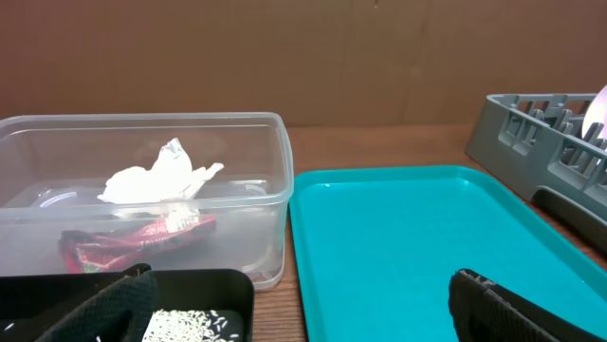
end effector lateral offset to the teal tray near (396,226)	Right: 112 millimeters
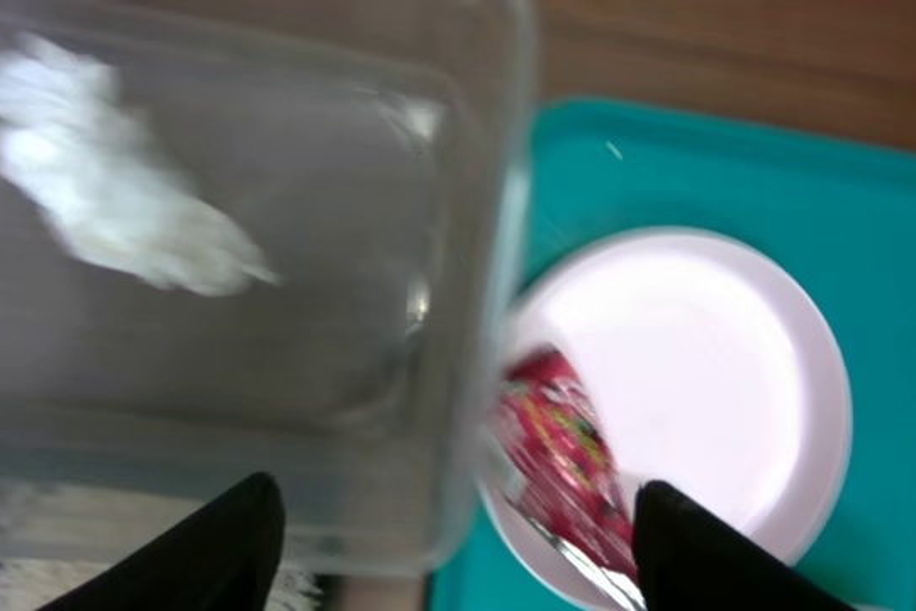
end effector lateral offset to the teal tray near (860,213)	Right: 215 millimeters
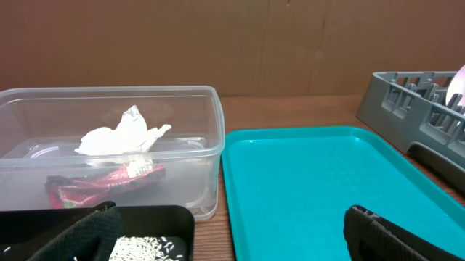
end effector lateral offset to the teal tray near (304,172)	Right: 112 millimeters
